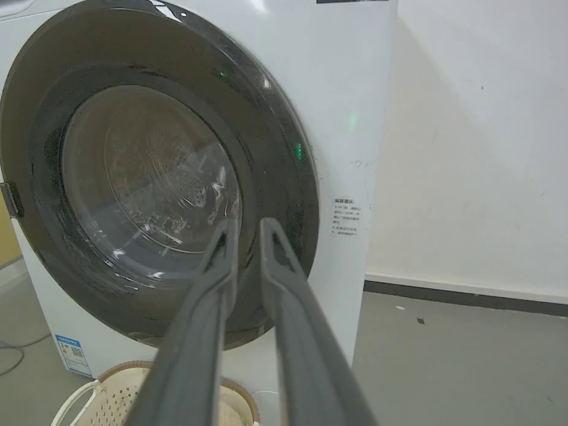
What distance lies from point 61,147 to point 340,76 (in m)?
0.404

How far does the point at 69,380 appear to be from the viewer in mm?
647

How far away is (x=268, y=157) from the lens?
0.325 metres

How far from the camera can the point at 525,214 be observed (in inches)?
33.11

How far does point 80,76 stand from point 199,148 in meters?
0.173

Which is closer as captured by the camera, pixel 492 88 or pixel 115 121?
pixel 115 121

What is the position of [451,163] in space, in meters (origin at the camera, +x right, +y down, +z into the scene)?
(0.422, -0.126, 0.820)

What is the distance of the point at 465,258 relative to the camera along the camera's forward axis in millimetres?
908

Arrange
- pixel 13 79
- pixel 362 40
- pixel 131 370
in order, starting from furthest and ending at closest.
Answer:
pixel 131 370
pixel 13 79
pixel 362 40

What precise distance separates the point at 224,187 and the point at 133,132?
0.510 ft

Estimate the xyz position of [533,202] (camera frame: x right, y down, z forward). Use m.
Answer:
(0.628, -0.027, 0.827)

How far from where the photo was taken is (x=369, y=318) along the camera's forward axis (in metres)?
0.904

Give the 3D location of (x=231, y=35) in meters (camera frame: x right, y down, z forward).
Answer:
(-0.057, -0.192, 0.316)

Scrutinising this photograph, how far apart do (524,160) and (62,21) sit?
97.1 centimetres

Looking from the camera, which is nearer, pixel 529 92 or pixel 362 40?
pixel 362 40

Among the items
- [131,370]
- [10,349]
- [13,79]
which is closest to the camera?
[13,79]

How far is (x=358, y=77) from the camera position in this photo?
311 mm

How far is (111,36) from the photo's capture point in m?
0.308

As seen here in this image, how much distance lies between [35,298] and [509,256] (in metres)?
1.450

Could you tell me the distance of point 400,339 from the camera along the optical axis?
0.832 metres

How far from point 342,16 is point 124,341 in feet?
2.023

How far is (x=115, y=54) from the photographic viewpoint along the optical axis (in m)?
0.320

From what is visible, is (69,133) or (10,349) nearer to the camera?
(69,133)
